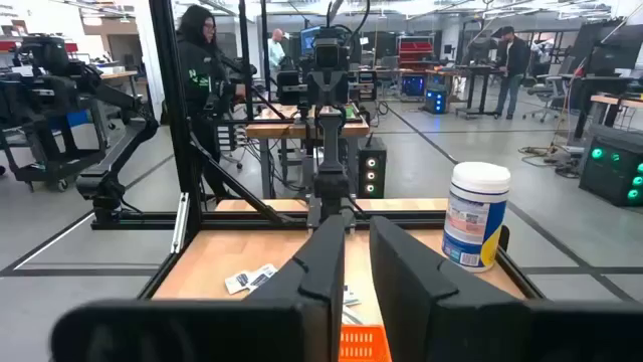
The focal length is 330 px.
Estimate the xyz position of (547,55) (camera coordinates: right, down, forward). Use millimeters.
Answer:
(2983, -1649, 4254)

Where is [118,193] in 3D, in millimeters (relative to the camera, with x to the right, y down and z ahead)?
(-519, 32, 831)

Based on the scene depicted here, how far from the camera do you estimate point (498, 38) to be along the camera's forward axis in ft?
13.346

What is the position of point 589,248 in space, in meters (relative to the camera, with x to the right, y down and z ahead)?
(1.456, 0.367, 1.750)

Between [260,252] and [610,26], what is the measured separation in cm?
372.9

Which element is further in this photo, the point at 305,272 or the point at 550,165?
the point at 550,165

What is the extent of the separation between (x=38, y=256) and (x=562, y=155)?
4.040 metres

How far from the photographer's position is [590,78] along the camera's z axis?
275.9 centimetres

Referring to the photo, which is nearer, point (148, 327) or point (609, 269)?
point (148, 327)

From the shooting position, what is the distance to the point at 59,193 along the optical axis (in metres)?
2.723

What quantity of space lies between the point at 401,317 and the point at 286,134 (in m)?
1.660

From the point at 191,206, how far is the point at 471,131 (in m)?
3.790

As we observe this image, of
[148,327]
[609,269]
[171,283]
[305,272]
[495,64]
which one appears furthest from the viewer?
[495,64]

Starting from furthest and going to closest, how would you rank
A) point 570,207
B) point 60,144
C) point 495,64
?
point 495,64 → point 60,144 → point 570,207

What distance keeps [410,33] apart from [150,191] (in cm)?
380.8

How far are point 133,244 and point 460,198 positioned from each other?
1.982m

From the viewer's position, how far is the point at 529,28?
14.055ft

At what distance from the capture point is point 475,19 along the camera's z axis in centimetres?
430.3

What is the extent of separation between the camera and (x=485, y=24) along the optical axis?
4.282 metres

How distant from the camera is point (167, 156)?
339.4 cm

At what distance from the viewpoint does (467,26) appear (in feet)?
14.279

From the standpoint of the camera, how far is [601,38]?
113.27 inches

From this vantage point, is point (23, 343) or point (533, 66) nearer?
point (23, 343)
